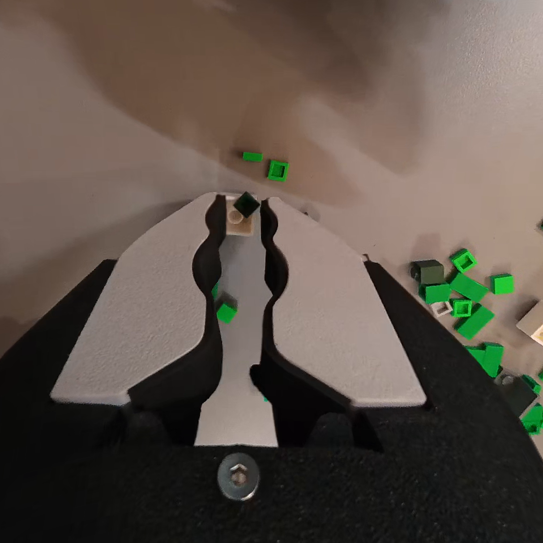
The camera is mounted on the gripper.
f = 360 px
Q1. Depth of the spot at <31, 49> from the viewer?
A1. Roughly 128 mm.

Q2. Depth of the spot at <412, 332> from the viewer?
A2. Roughly 80 mm.

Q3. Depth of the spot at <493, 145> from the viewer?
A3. Roughly 149 mm.

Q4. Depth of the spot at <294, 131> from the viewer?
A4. Roughly 145 mm.

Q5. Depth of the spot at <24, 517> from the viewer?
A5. Roughly 47 mm.

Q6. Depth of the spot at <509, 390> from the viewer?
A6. Roughly 185 mm.

